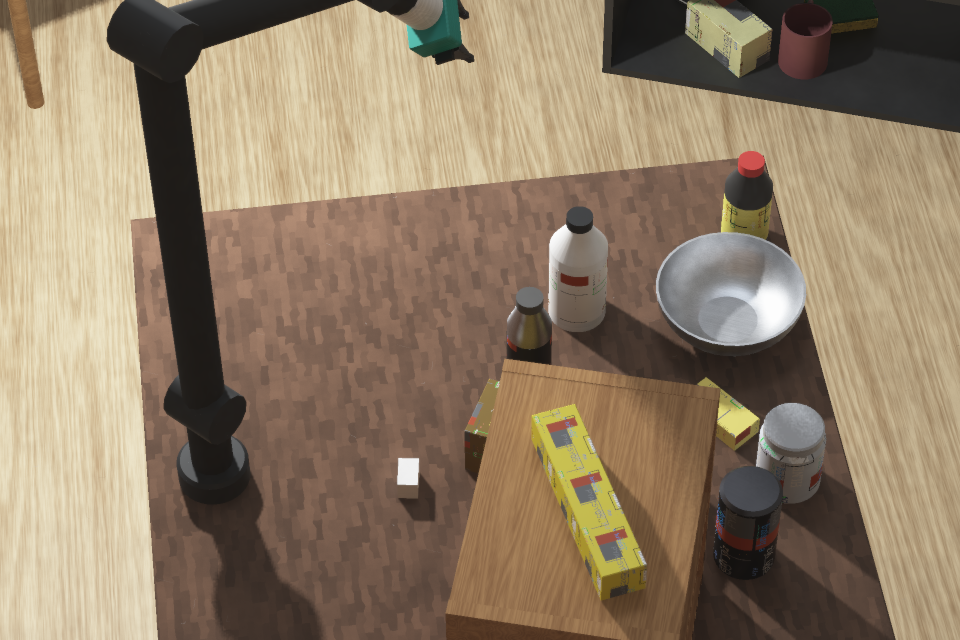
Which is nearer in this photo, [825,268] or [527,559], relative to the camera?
[527,559]

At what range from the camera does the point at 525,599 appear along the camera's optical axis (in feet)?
8.273

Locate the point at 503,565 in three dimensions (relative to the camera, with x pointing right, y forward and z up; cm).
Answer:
(2.2, 254.6, -22.9)

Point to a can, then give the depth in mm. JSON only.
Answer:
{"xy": [747, 522], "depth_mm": 2832}

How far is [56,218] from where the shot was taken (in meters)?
4.279

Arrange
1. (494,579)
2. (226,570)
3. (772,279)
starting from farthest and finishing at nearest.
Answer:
(772,279), (226,570), (494,579)

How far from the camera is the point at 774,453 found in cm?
292.4

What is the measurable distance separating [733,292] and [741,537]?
40.9cm

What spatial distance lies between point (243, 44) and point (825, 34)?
3.137 ft

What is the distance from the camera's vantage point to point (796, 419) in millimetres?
2932

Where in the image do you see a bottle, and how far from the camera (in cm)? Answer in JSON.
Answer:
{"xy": [578, 273], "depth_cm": 306.2}

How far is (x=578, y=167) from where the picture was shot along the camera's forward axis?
14.242 ft

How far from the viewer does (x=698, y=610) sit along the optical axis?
113.84 inches

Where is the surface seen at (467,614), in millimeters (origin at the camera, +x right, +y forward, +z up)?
(-11, 2511, -270)

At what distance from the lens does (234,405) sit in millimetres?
2894

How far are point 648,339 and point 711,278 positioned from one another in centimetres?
11.2

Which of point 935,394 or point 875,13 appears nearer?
point 935,394

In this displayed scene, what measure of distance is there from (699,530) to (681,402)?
6.25 inches

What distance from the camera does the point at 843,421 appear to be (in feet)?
13.148
